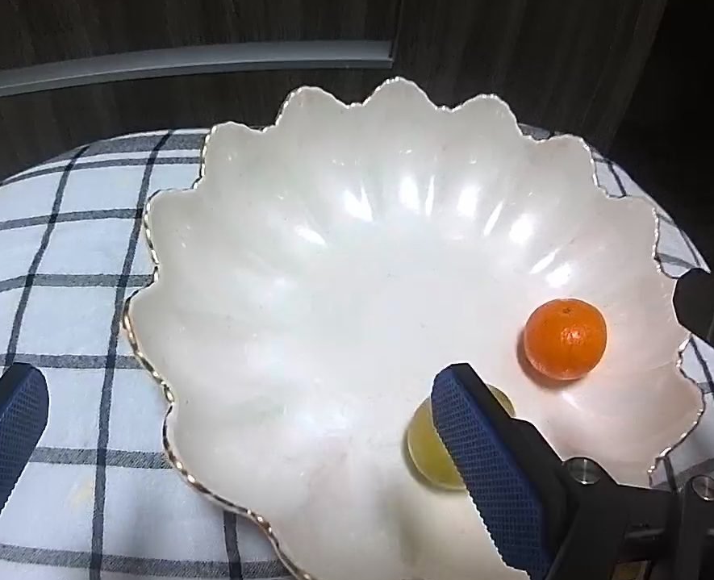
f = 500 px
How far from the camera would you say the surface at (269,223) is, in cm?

27.6 cm

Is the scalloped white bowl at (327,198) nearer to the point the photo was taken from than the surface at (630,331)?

Nope

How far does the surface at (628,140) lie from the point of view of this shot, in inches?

27.0 in

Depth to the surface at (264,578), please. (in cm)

19.0 cm

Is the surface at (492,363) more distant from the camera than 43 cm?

Nope

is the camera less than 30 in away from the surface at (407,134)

Yep

